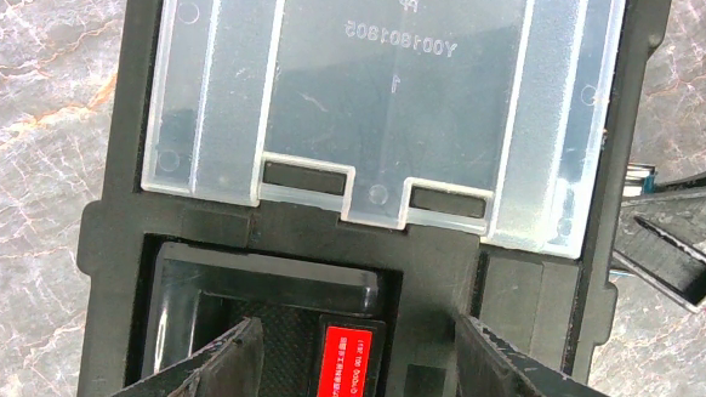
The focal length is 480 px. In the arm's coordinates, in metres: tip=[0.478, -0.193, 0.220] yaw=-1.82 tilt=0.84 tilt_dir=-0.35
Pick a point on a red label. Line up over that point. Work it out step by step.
Red label: at (346, 356)
Where the gripper would land: (358, 332)
Offset right in the picture ≈ -0.004 m
Offset up in the picture ≈ -0.007 m
Picture right, in the arm's axes = (cos(yaw), sin(yaw)) = (cos(-1.82), sin(-1.82)) = (-0.247, -0.969)
Picture up, in the arm's axes = (-sin(yaw), cos(yaw)) = (0.969, -0.247)
Move = offset right · picture right + offset up · picture up = -0.004 · (-0.247, -0.969) + (-0.007) · (0.969, -0.247) = (-0.006, 0.006) m
New position = tip + move = (0.478, -0.193) + (-0.006, 0.006) = (0.472, -0.187) m
Distance to move = √((-0.006)² + 0.006²) = 0.008 m
Lined up before moving (within 0.02 m)? 0.008 < 0.02, so yes
